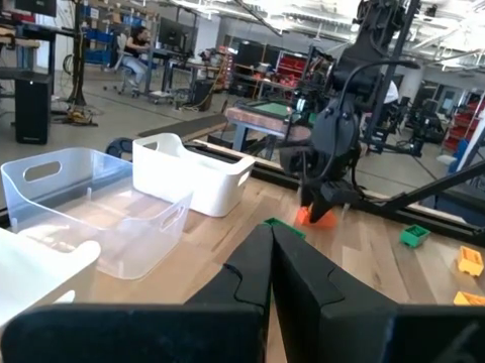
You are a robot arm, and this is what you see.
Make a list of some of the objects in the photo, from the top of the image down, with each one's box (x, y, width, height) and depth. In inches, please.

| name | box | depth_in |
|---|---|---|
| computer monitor | [159, 18, 27, 30] | 183.8 |
| office chair | [112, 34, 27, 63] | 188.8 |
| black computer tower | [15, 78, 37, 66] | 112.6 |
| black computer tower | [190, 80, 25, 32] | 199.1 |
| white plastic bin | [132, 133, 123, 84] | 20.1 |
| white plastic bin | [1, 148, 191, 131] | 18.1 |
| red-orange plastic block | [296, 207, 40, 21] | 23.6 |
| red-orange plastic block | [457, 246, 27, 31] | 21.5 |

